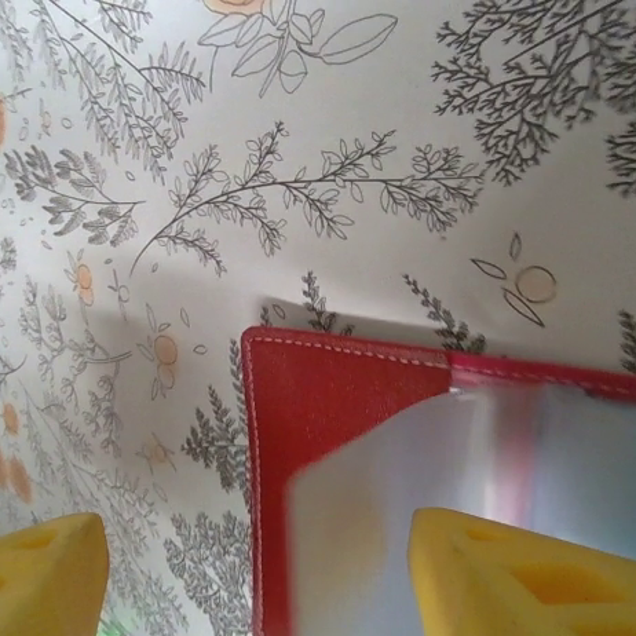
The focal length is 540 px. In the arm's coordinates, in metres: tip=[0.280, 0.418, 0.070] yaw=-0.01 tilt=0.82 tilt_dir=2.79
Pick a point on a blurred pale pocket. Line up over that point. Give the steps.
Blurred pale pocket: pixel (393, 503)
Spot straight below the gripper: (406, 449)
Offset right in the image ≈ -0.004 m
Offset up in the image ≈ -0.015 m
Image right, in the arm's axes = (cos(yaw), sin(yaw)) = (cos(-0.01), sin(-0.01)) = (1.000, -0.010)
Image up, in the arm's axes = (-sin(yaw), cos(yaw)) = (0.010, 1.000)
Move = offset right * image right + offset up * image up = -0.004 * (1.000, -0.010) + (-0.015) * (0.010, 1.000) = (-0.004, -0.015) m
New position = tip + move = (0.280, 0.418) + (-0.004, -0.015) = (0.276, 0.403) m
Distance to move = sqrt((-0.004)^2 + (-0.015)^2) = 0.016 m
Lined up before moving (within 0.02 m)? 0.016 < 0.02, so yes
